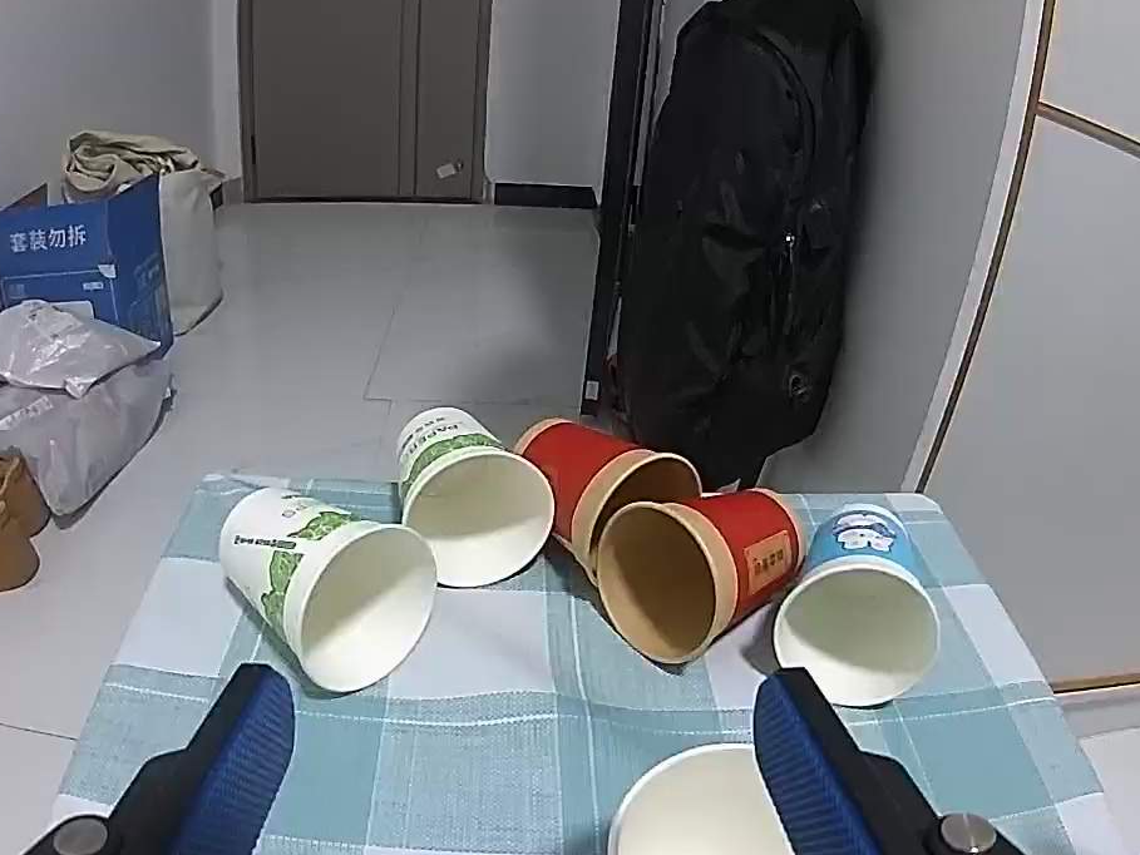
When the blue cup at (859, 619) is pulled away from the green-and-white cup at (274, 552), which side of the blue cup at (859, 619) goes first, left or right?
[A] left [B] right
[B] right
Starting from the middle of the photo, should the arm slide left or right to avoid the green-and-white cup at (274, 552)?
[A] left [B] right
[B] right
To hold on to the part of the white bag at (107, 162) with a single half-width crop, which side should I cut away, left or right?
[A] right [B] left
[A] right
